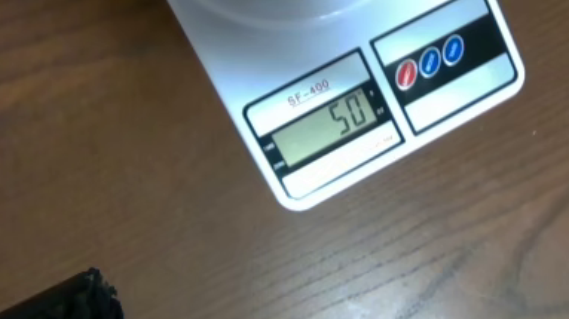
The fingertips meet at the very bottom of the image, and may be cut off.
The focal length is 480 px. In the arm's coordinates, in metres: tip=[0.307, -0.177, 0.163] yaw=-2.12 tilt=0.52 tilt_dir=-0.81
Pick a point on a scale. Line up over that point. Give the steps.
Scale: pixel (363, 61)
Where the gripper would land: (304, 211)
Gap right in the picture ~ 0.028 m
Gap up in the picture ~ 0.078 m
Picture right, in the arm's axes = (cos(yaw), sin(yaw)) = (cos(-2.12), sin(-2.12)) = (-0.522, -0.853)
Picture up, in the arm's axes = (-sin(yaw), cos(yaw)) = (0.853, -0.522)
Move = gap right * picture right + gap up * picture up = 0.028 * (-0.522, -0.853) + 0.078 * (0.853, -0.522) = (0.052, -0.065) m
Goal = tip + move = (0.307, -0.177) + (0.052, -0.065) = (0.359, -0.242) m
Length of the move = sqrt(0.052**2 + (-0.065)**2) = 0.083 m
Lined up to begin with (within 0.02 m)? 0.083 >= 0.02, so no
